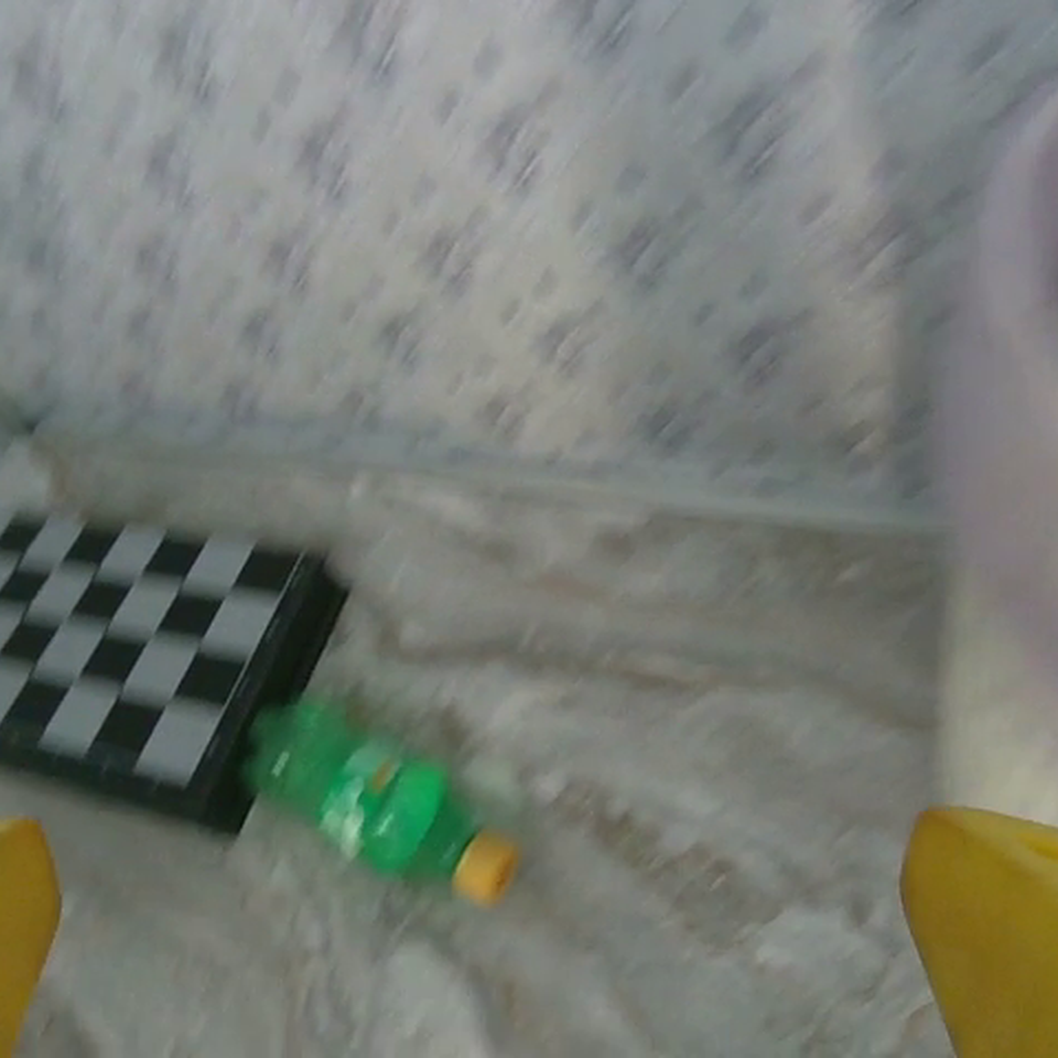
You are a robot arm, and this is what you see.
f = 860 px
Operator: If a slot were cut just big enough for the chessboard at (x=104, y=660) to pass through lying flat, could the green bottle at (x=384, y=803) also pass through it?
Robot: Yes
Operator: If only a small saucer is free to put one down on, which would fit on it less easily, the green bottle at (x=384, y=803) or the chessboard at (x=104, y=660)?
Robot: The chessboard
